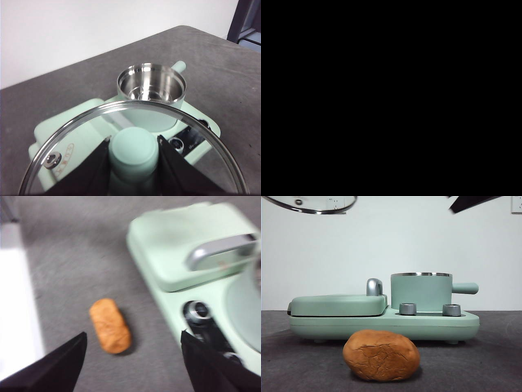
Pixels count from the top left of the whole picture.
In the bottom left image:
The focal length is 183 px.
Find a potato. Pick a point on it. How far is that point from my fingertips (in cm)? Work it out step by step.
Where the fingertips would meet: at (135, 337), depth ≈ 12.3 cm
Potato: at (110, 325), depth ≈ 29.3 cm
Forward = object depth - fingertip depth = 29.3 - 12.3 = 17.0 cm
Right of the fingertips ≈ -3.8 cm
Down from the fingertips ≈ 2.1 cm
Straight-line distance = √(forward² + right² + down²) = √(17.0² + (-3.8)² + 2.1²) = 17.5 cm
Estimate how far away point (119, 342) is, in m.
0.289
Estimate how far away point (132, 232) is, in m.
0.352
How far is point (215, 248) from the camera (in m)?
0.285
